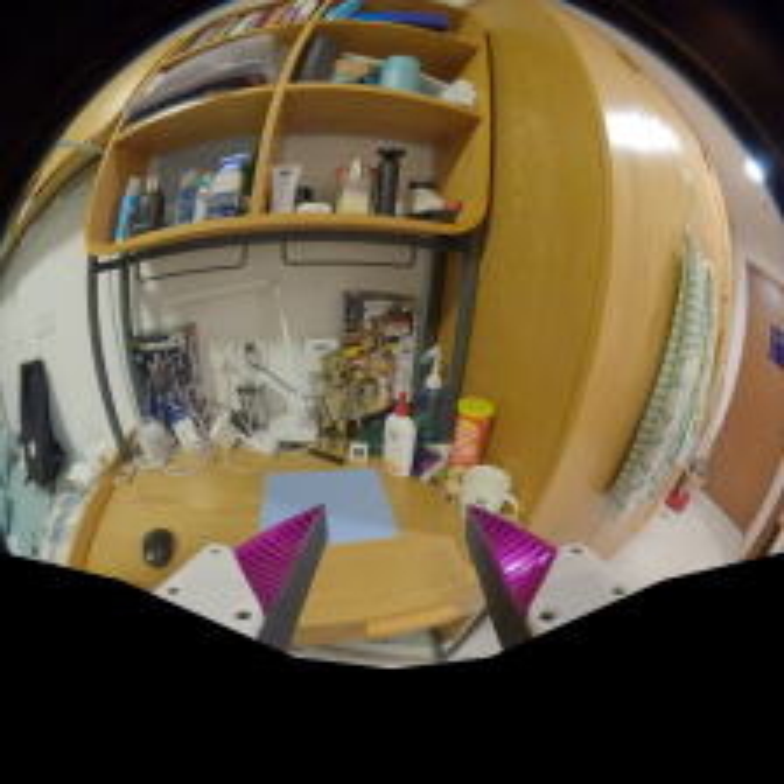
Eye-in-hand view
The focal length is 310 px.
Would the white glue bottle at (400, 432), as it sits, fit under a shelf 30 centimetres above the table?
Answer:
Yes.
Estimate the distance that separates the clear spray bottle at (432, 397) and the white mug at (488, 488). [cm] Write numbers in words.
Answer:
Twenty-eight centimetres.
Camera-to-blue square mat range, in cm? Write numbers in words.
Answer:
Fifty-nine centimetres.
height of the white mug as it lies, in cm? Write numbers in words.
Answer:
Ten centimetres.
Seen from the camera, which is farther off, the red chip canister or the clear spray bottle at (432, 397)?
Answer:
The clear spray bottle.
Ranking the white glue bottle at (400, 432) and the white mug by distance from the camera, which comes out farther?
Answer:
The white glue bottle.
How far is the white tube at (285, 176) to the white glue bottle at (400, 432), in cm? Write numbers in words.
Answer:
Fifty-six centimetres.
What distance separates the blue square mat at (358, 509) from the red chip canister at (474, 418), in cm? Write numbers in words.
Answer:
Twenty-nine centimetres.
